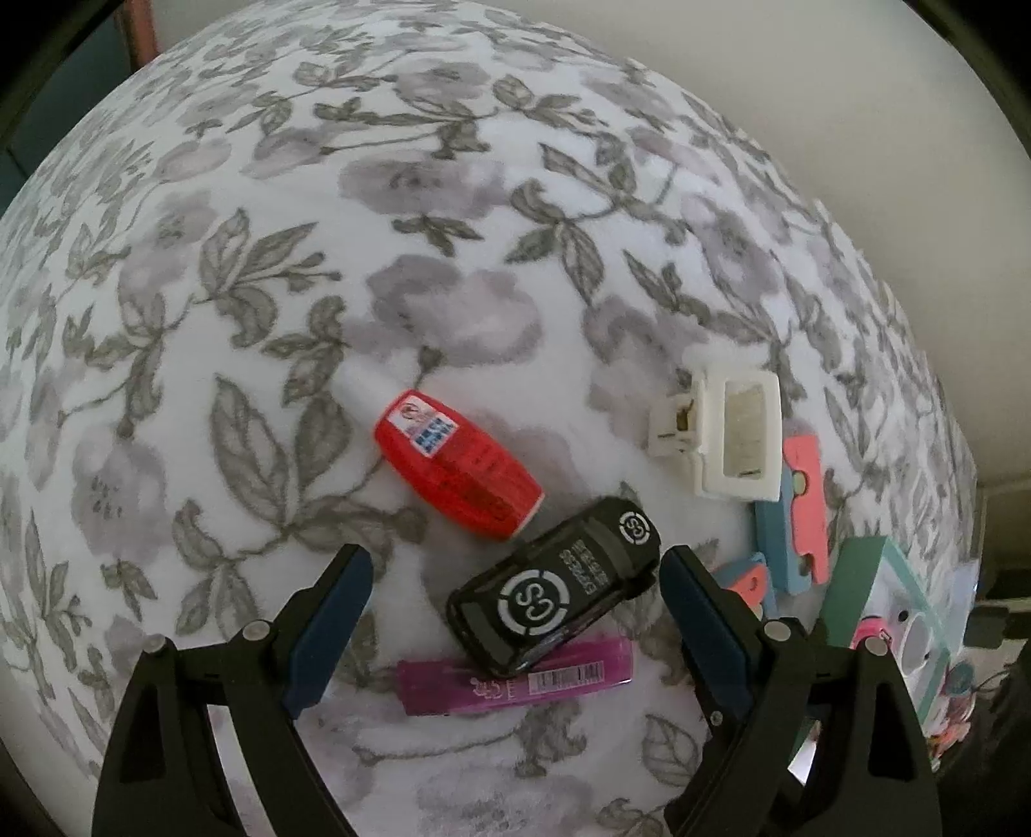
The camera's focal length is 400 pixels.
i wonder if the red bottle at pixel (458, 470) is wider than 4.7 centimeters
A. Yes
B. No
B
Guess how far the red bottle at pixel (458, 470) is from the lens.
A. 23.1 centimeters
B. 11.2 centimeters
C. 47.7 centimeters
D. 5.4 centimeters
B
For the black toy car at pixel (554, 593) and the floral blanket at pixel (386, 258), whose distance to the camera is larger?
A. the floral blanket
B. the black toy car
A
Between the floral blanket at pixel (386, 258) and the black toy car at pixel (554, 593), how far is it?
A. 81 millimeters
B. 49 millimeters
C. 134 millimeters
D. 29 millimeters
C
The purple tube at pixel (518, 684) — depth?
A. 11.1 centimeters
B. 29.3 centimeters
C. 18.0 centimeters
A
